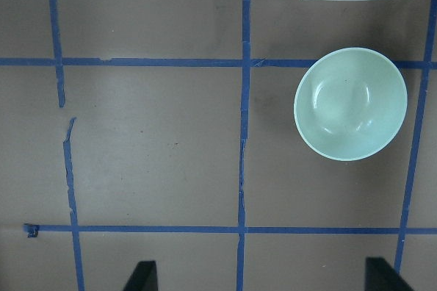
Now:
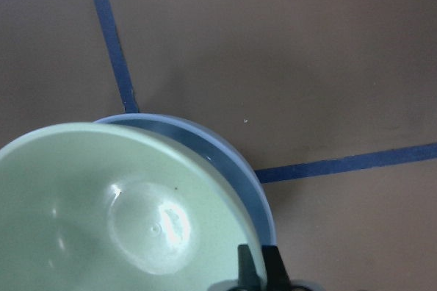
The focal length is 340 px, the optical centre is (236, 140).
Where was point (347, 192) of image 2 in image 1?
[157, 76]
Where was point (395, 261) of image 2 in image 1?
[177, 117]
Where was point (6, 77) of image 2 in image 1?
out of view
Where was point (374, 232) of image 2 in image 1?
[168, 100]
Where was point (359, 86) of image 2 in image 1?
[167, 24]
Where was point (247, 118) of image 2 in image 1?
[114, 29]
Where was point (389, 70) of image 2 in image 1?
[181, 20]
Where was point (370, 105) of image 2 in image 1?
[171, 35]
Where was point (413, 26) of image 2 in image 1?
[192, 2]
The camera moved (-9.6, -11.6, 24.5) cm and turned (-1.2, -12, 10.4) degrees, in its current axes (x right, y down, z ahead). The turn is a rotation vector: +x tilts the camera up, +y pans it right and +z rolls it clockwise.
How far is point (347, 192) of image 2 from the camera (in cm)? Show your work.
In image 1: (157, 76)
Lens distortion: small
With the camera's turn undone = (157, 76) rotated by (1.2, 12, -10.4) degrees = (219, 79)
Parallax in x = 219 − 347 = -128 px
Pixels from centre = 219 − 236 = -17 px
Depth = (focal length × move right − pixels from centre × move ahead) ÷ parallax = (340 × (-9.6) − (-17) × 24.5) ÷ (-128) = (-3264 − (-416.5)) ÷ (-128) = -2847.5 ÷ (-128) = 22.2 cm
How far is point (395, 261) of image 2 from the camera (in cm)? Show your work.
In image 1: (177, 117)
Lens distortion: small
With the camera's turn undone = (177, 117) rotated by (1.2, 12, -10.4) degrees = (245, 115)
Parallax in x = 245 − 395 = -150 px
Pixels from centre = 245 − 236 = 9 px
Depth = (focal length × move right − pixels from centre × move ahead) ÷ parallax = (340 × (-9.6) − 9 × 24.5) ÷ (-150) = (-3264 − 220.5) ÷ (-150) = -3484.5 ÷ (-150) = 23.2 cm
